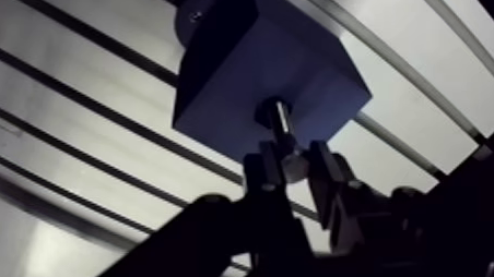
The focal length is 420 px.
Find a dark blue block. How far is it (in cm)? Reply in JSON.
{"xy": [262, 52], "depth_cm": 18.9}
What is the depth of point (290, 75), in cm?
19.6
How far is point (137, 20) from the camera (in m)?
0.253
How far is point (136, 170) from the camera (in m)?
0.326
